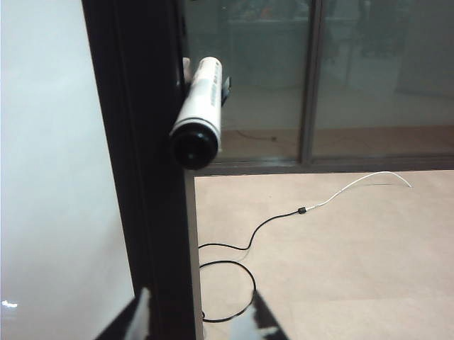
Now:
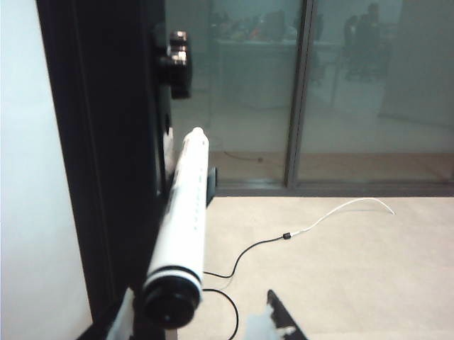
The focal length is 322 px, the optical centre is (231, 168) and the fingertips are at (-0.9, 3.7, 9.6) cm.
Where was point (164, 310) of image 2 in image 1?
[188, 151]
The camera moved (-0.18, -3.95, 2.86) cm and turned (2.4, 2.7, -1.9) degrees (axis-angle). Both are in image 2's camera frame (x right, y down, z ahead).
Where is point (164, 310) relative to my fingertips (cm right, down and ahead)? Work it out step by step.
Same point in image 1: (188, 151)
Lens distortion: small
Without the rotation = (188, 151) rotated by (-2.4, -2.7, 1.9) degrees = (173, 163)
Shift in y = 163 - 310 = -147 px
Pixels from centre = 163 - 168 = -5 px
Depth = (focal length * move down - pixels from centre * move ahead) / shift = (322 * (-3.95) - (-5) * 2.86) / (-147) = (-1271.9 - (-14.3)) / (-147) = -1257.6 / (-147) = 8.6 cm
Right of the camera = (x - centre x) * depth / focal length = (164 - 231) * 8.6 / 322 = -1.8 cm
Down from the camera = (y - centre y) * depth / focal length = (310 - 168) * 8.6 / 322 = 3.8 cm
From the fingertips = (right, down, depth) - fingertips = (-1.8, 3.8, 8.6) - (-0.9, 3.7, 9.6) = (-0.9, 0.1, -1.0) cm
Would closing now pinch that exact spot? yes
